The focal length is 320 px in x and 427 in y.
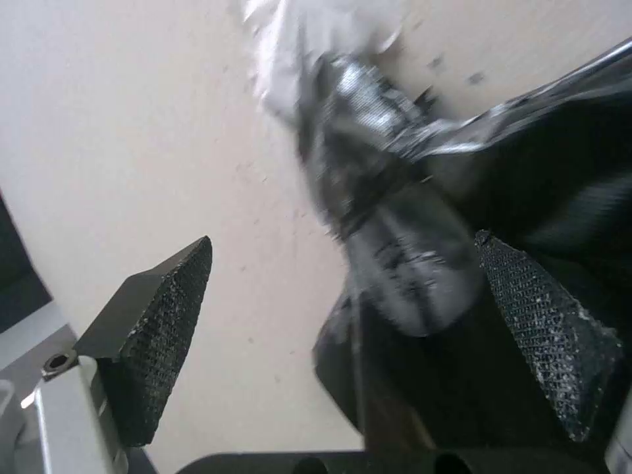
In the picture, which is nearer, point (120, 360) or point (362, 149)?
point (120, 360)

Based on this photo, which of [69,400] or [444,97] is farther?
[444,97]

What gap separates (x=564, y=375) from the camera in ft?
0.27

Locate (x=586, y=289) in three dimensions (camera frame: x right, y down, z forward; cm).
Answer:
(7.0, 1.0, 8.2)

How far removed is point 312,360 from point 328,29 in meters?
0.19

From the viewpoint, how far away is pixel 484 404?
0.14 metres

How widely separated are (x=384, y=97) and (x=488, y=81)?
0.04 metres

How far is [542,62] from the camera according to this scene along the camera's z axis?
4.30 inches

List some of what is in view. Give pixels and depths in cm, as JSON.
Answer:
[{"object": "trash bag", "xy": [401, 276], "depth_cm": 13.9}]

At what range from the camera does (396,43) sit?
136mm

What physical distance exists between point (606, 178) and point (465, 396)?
0.274 ft

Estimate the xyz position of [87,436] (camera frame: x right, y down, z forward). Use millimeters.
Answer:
(-44, 29, 61)

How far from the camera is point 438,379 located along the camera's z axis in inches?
5.72

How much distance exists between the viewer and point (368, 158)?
0.13 metres

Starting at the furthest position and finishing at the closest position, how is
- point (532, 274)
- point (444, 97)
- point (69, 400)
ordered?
point (444, 97) → point (532, 274) → point (69, 400)

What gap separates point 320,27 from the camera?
0.15 metres

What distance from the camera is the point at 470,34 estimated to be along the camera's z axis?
0.12 meters
